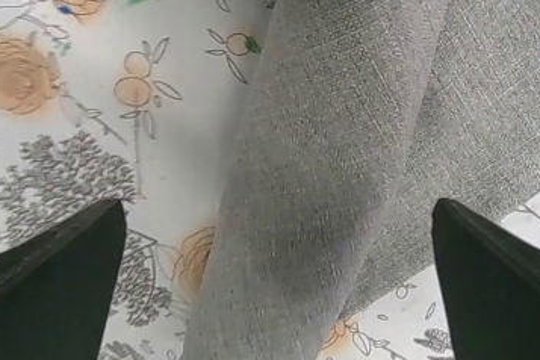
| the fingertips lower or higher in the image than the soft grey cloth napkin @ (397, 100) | lower |
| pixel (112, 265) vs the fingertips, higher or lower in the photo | lower |
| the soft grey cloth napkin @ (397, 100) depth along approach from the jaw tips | 0.041 metres |
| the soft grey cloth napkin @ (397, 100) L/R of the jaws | right |
